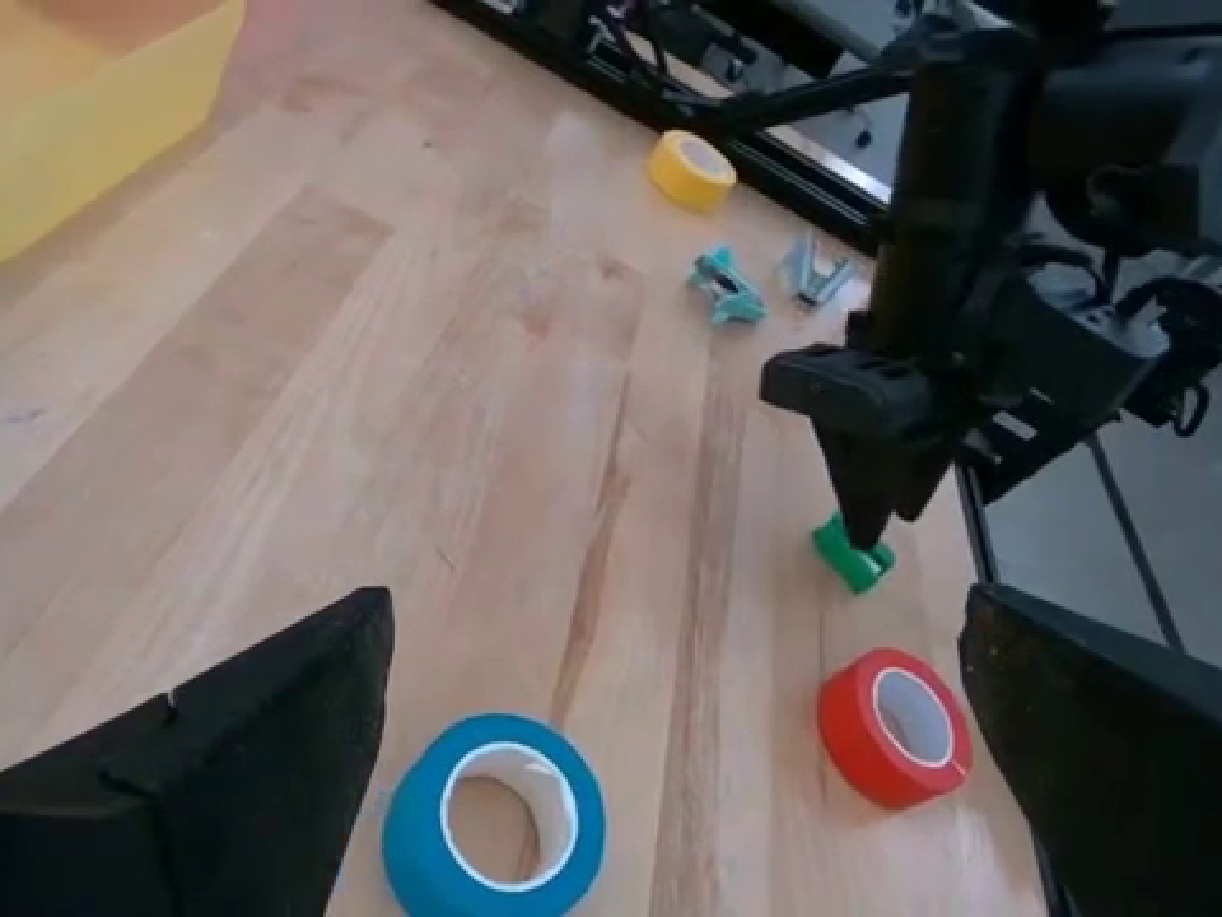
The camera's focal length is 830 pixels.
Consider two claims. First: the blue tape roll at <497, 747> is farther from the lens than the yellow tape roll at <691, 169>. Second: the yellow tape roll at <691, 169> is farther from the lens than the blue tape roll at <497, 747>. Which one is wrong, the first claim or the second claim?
the first claim
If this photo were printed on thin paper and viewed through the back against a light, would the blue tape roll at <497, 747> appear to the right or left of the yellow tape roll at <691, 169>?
right
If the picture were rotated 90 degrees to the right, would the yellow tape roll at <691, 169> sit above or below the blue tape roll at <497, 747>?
below
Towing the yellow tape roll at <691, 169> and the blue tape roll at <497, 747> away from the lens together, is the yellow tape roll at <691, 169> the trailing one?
no
